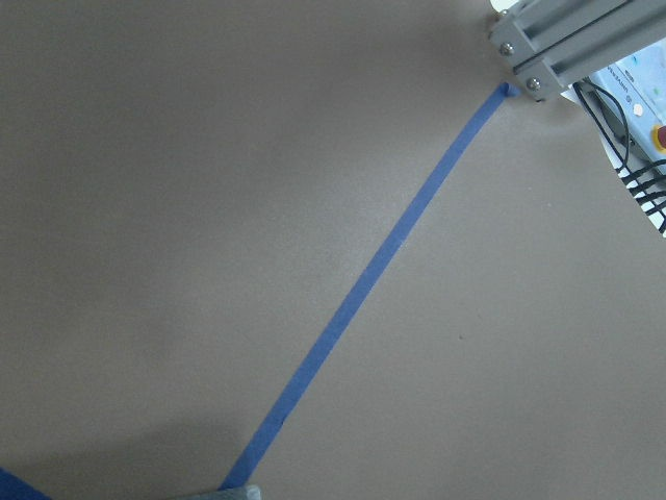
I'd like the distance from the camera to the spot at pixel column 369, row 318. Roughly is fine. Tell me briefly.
27 centimetres, roughly.
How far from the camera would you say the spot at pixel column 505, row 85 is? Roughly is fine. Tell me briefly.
About 34 centimetres.
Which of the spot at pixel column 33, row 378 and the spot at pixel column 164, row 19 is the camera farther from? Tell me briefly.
That's the spot at pixel column 164, row 19.
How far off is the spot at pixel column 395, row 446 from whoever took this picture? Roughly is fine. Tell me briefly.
Roughly 27 centimetres from the viewpoint.
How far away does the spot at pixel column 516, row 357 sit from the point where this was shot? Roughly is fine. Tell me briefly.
32 centimetres, roughly.
